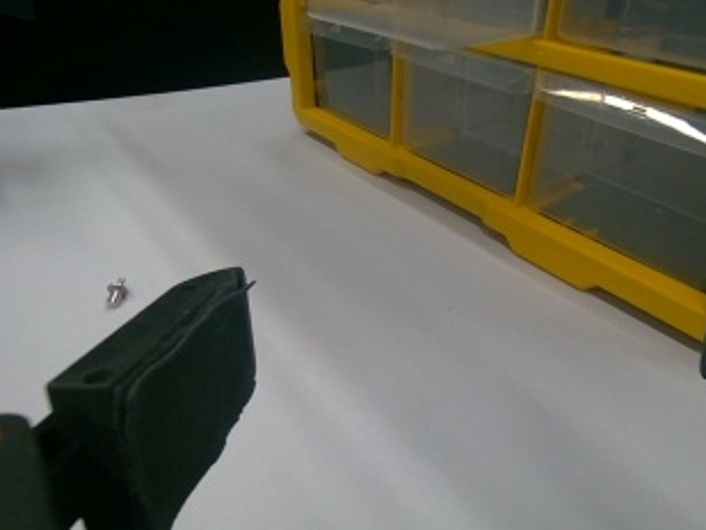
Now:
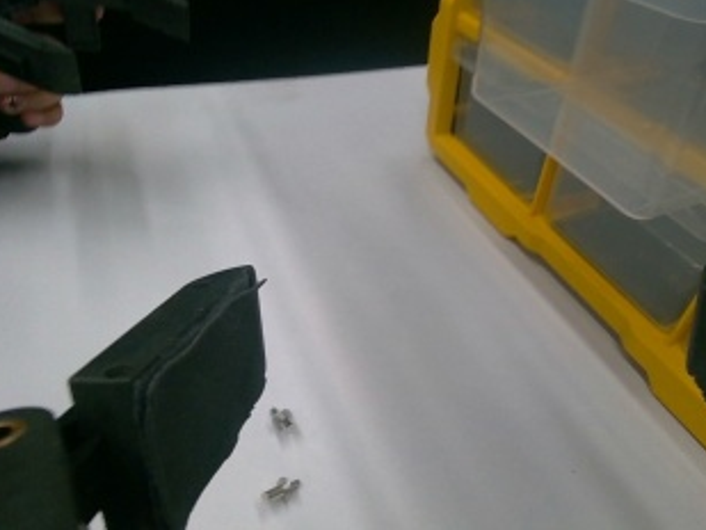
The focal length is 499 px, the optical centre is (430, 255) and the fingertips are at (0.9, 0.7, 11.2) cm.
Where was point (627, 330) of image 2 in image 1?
[484, 208]
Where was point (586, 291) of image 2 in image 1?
[447, 192]
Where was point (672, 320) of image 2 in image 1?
[514, 185]
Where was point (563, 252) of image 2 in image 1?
[423, 166]
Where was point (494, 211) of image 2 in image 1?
[362, 154]
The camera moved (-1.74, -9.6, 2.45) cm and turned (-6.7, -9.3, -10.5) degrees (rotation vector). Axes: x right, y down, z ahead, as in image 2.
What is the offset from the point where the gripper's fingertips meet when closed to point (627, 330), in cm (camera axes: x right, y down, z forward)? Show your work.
In image 1: (484, 208)
Lens distortion: small
With the camera's turn undone = (484, 208) rotated by (6.7, 9.3, 10.5) degrees = (583, 165)
Shift in y = 165 - 330 = -165 px
Pixels from centre = 165 - 255 = -90 px
Depth = (focal length · move down - pixels from centre · move ahead) / shift = (499 · (-9.6) - (-90) · 2.45) / (-165) = (-4790.4 - (-220.5)) / (-165) = -4569.9 / (-165) = 27.7 cm
Right of the camera = (x - centre x) · depth / focal length = (627 - 430) · 27.7 / 499 = 10.9 cm
Down from the camera = (y - centre y) · depth / focal length = (330 - 255) · 27.7 / 499 = 4.2 cm
From the fingertips = (right, down, depth) - fingertips = (10.9, 4.2, 27.7) - (0.9, 0.7, 11.2) = (10.0, 3.5, 16.5) cm
Would the fingertips close on that exact spot? no
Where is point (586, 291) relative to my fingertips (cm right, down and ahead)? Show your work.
In image 1: (447, 192)
Lens distortion: small
With the camera's turn undone = (447, 192) rotated by (6.7, 9.3, 10.5) degrees = (547, 142)
Shift in y = 142 - 291 = -149 px
Pixels from centre = 142 - 255 = -113 px
Depth = (focal length · move down - pixels from centre · move ahead) / shift = (499 · (-9.6) - (-113) · 2.45) / (-149) = (-4790.4 - (-276.85)) / (-149) = -4513.55 / (-149) = 30.3 cm
Right of the camera = (x - centre x) · depth / focal length = (586 - 430) · 30.3 / 499 = 9.5 cm
Down from the camera = (y - centre y) · depth / focal length = (291 - 255) · 30.3 / 499 = 2.2 cm
From the fingertips = (right, down, depth) - fingertips = (9.5, 2.2, 30.3) - (0.9, 0.7, 11.2) = (8.6, 1.5, 19.1) cm
Would the fingertips close on that exact spot? no
